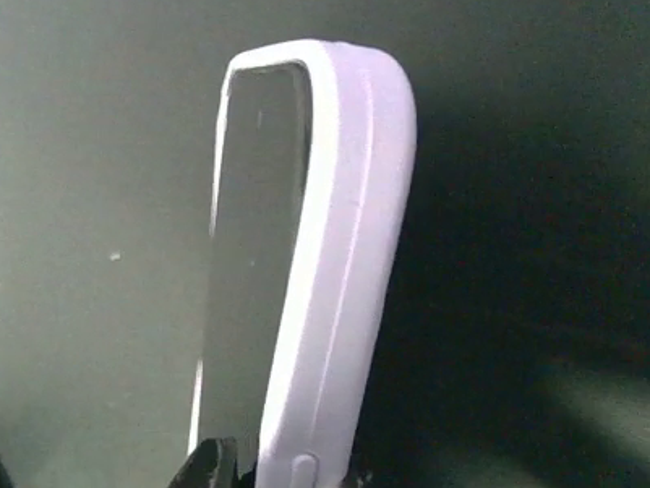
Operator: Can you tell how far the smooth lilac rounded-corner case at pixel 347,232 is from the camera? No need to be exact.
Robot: Roughly 0.07 m.
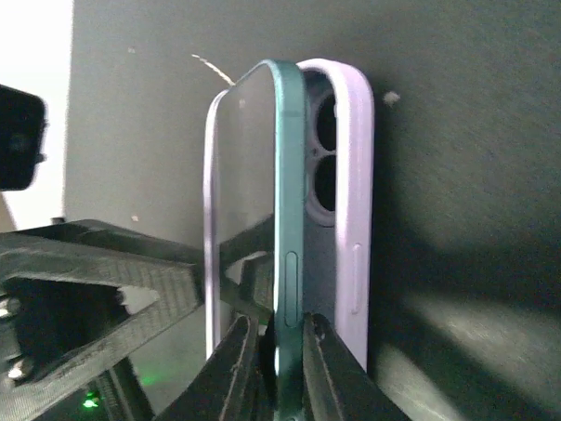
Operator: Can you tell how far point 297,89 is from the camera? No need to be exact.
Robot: Roughly 0.08 m.
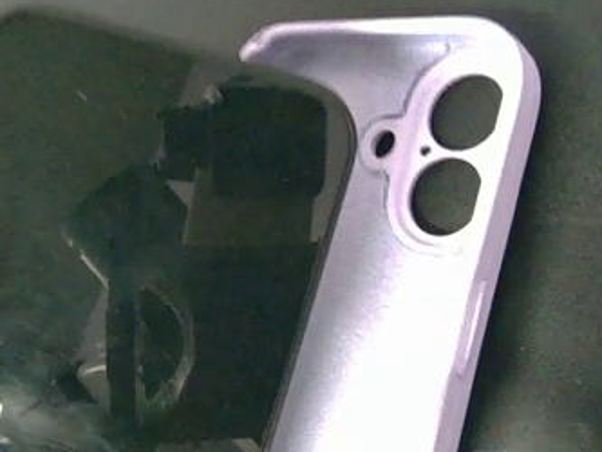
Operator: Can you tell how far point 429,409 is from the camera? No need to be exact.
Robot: Roughly 0.14 m.
